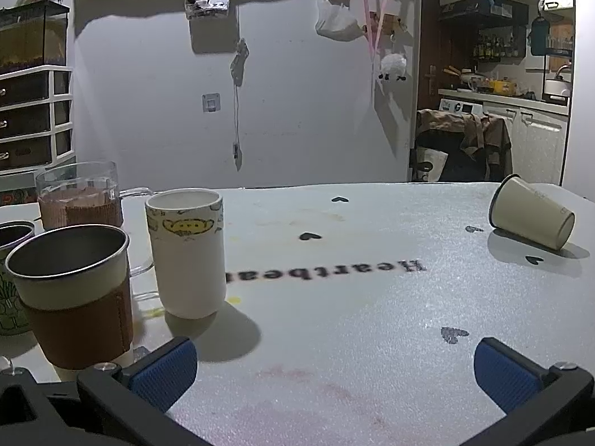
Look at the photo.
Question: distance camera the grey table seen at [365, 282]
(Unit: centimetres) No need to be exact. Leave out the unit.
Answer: 43

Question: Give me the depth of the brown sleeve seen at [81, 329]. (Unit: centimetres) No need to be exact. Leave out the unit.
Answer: 21

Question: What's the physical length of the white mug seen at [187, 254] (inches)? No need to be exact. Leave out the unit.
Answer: 4

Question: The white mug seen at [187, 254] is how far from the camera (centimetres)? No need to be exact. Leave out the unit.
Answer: 32

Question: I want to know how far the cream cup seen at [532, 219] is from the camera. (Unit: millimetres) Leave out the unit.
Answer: 519

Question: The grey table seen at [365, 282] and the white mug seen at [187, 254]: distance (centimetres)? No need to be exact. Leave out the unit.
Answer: 19

